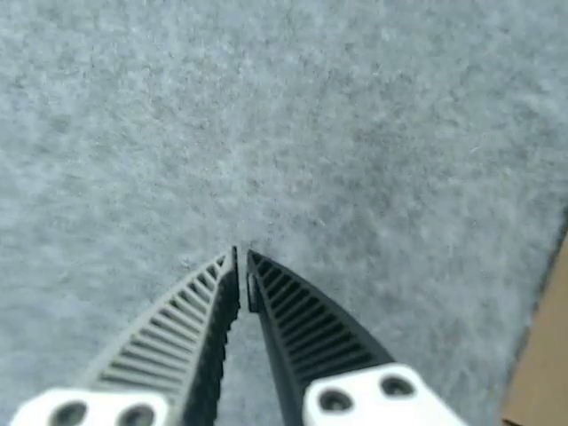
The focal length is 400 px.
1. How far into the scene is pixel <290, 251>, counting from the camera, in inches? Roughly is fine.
Approx. 6 in.
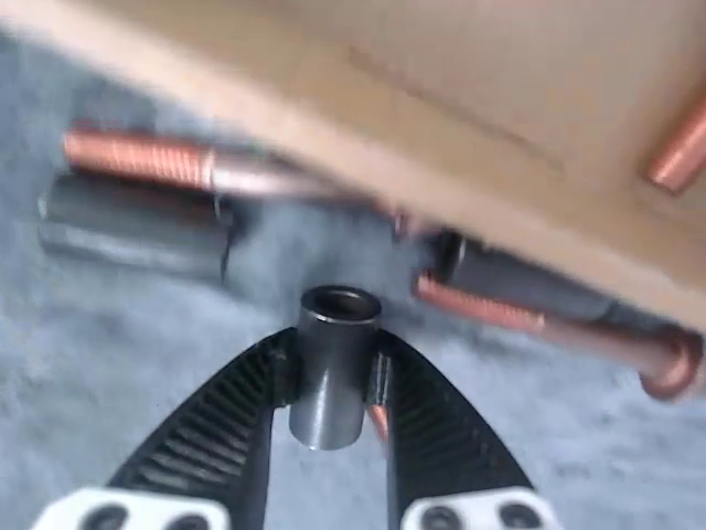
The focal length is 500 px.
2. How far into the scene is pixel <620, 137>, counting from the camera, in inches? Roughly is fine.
Approx. 4 in.
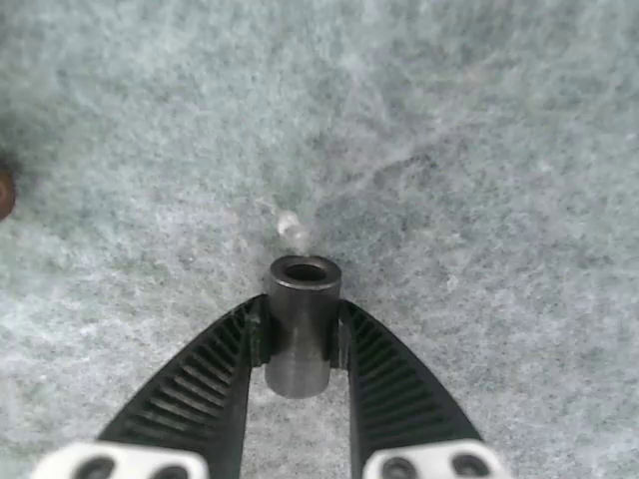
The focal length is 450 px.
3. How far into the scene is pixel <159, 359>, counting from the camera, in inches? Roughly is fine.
Approx. 5 in.
